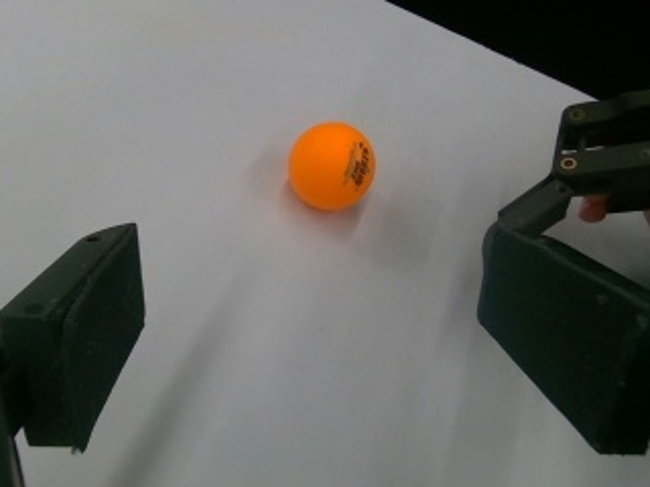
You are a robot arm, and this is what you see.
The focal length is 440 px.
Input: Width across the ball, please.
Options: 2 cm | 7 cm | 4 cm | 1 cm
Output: 4 cm
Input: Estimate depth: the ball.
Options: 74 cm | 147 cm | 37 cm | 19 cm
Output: 19 cm
